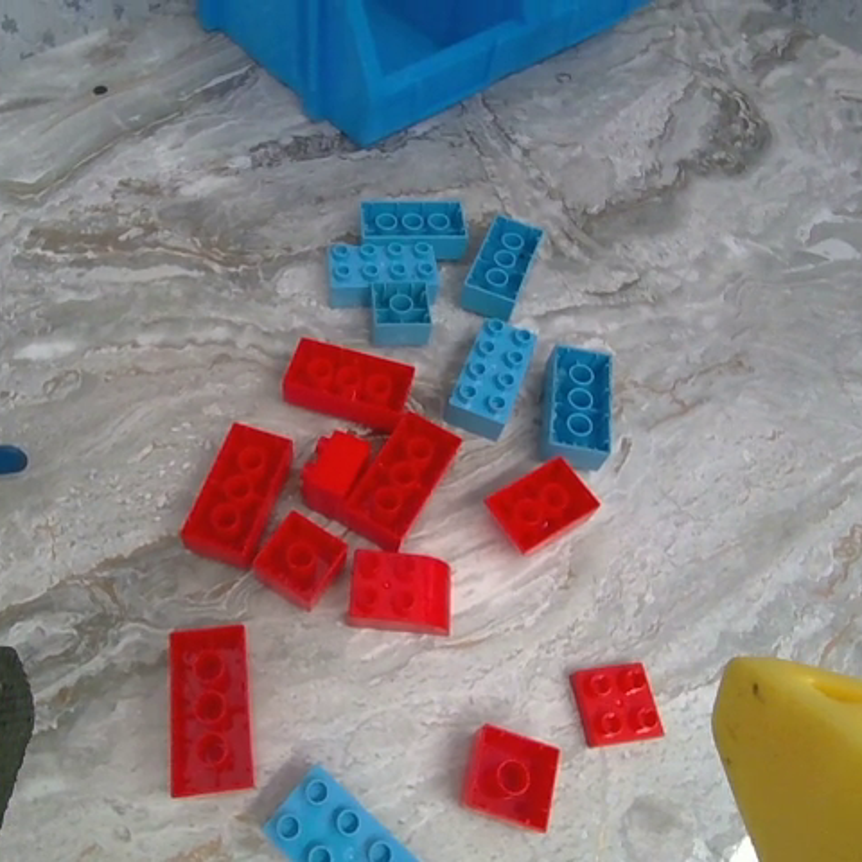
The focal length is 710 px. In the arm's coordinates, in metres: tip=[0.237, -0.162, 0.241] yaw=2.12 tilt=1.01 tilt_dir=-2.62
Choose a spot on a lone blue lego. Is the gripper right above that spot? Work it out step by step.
Lone blue lego: at (329, 826)
Going straight down, the gripper lands at: (345, 810)
Offset right in the image ≈ -0.006 m
Offset up in the image ≈ -0.006 m
Image right, in the arm's axes = (cos(yaw), sin(yaw)) = (cos(2.12), sin(2.12)) = (-0.522, 0.853)
Image up, in the arm's axes = (-sin(yaw), cos(yaw)) = (-0.853, -0.522)
Move = offset right × image right + offset up × image up = -0.006 × (-0.522, 0.853) + (-0.006) × (-0.853, -0.522) = (0.008, -0.002) m
Target = tip + move = (0.237, -0.162) + (0.008, -0.002) = (0.245, -0.164) m
Length of the move = √(0.008² + (-0.002)²) = 0.008 m
Lined up (within 0.02 m)? 0.008 < 0.02, so yes
